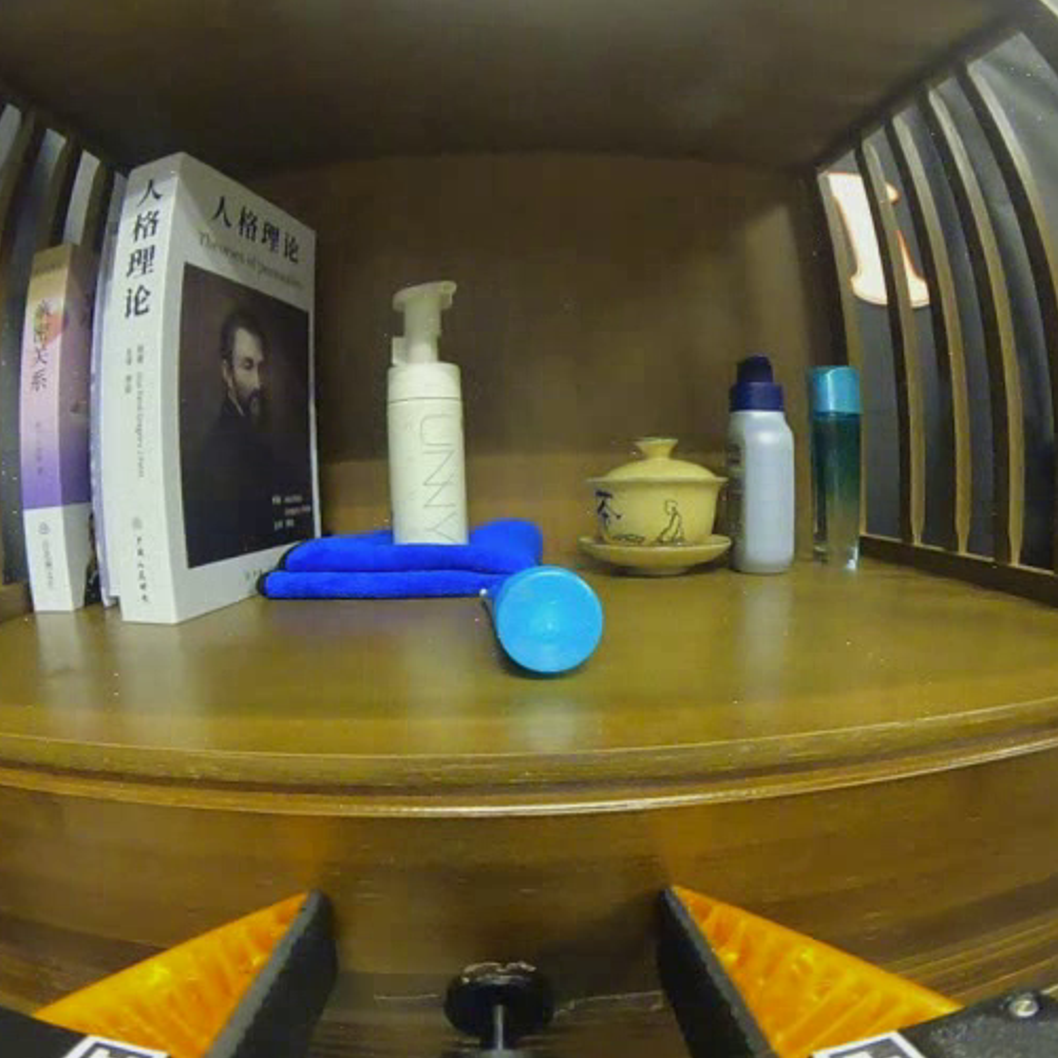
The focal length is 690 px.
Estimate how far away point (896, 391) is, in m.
0.380
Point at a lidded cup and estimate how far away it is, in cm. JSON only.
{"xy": [657, 505], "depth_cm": 35.6}
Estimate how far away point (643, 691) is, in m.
0.185
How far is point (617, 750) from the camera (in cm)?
14.6
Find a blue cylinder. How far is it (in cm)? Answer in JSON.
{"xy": [541, 619], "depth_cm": 20.5}
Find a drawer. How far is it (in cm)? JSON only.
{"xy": [497, 921], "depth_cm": 14.1}
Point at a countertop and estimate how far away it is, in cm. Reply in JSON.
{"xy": [771, 681], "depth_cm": 18.6}
